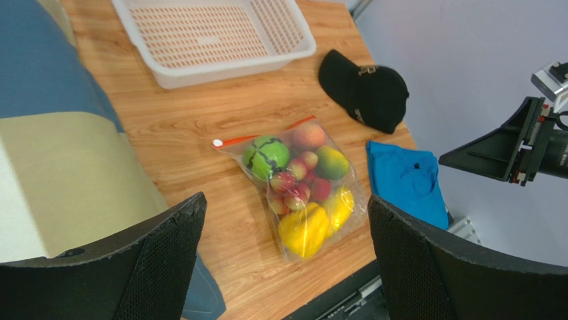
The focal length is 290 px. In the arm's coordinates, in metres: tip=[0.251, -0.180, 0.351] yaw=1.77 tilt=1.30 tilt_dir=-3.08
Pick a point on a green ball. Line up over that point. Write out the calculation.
Green ball: at (265, 153)
Where the gripper would land: (181, 251)
Error right in the image ≈ 0.099 m
Error up in the image ≈ 0.156 m
Image right, in the arm's axes = (cos(yaw), sin(yaw)) = (cos(1.77), sin(1.77)) = (-0.198, 0.980)
Image up, in the arm's axes = (-sin(yaw), cos(yaw)) = (-0.980, -0.198)
Move = error right × image right + error up × image up = 0.099 × (-0.198, 0.980) + 0.156 × (-0.980, -0.198) = (-0.172, 0.066) m
Target = tip + move = (0.251, -0.180) + (-0.172, 0.066) = (0.079, -0.114) m
Distance to move = √((-0.172)² + 0.066²) = 0.184 m
Lined up before the move (within 0.02 m)? 0.184 ≥ 0.02, so no
